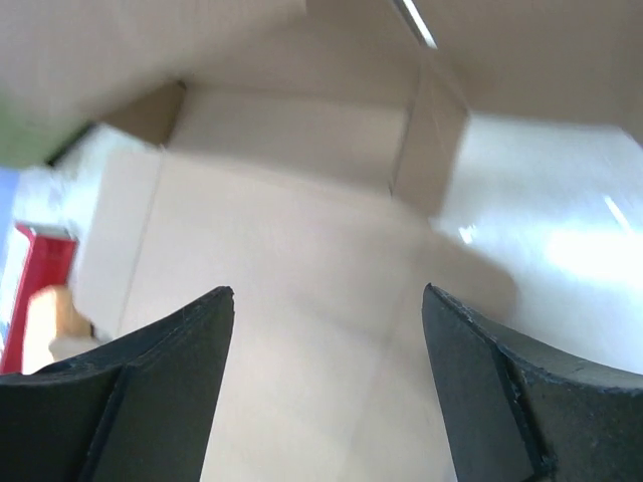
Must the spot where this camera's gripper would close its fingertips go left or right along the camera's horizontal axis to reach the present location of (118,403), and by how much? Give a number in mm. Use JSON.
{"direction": "left", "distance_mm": 36}

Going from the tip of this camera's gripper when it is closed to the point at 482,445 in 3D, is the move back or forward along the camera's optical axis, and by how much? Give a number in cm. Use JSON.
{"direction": "back", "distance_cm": 5.9}

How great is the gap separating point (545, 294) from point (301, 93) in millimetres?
190

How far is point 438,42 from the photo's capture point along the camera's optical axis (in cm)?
15.0

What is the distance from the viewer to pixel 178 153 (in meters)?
0.34

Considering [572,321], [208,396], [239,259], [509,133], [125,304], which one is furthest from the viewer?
[125,304]

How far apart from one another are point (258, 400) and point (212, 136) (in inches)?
8.00

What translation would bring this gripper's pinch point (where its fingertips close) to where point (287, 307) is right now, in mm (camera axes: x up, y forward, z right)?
(-21, 102, -25)

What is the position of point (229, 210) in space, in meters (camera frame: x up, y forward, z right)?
(0.027, 0.293, -0.074)

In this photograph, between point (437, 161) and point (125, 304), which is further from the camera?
point (125, 304)

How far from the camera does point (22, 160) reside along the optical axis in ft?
1.46

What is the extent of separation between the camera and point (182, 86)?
34.1 centimetres

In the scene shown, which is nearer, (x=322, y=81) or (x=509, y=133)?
(x=509, y=133)

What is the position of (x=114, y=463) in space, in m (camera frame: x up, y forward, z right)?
(-0.039, 0.070, -0.039)

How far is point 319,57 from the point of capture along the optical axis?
0.20m

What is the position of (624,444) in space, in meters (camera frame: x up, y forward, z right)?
(-0.026, 0.052, 0.039)

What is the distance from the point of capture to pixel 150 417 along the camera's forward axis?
0.08 m

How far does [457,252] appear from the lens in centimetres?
19.5

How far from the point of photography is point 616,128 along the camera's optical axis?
16.5 cm

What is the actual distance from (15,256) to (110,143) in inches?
6.09

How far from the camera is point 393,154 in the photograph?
22.2 cm

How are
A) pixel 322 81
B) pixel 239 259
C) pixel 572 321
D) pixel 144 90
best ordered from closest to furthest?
pixel 572 321 < pixel 322 81 < pixel 239 259 < pixel 144 90

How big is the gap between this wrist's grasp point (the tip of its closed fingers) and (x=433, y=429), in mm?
99

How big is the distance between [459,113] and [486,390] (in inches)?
5.99

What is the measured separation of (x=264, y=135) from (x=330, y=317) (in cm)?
13.9

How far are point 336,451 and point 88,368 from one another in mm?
181

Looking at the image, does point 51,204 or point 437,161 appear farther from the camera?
point 51,204
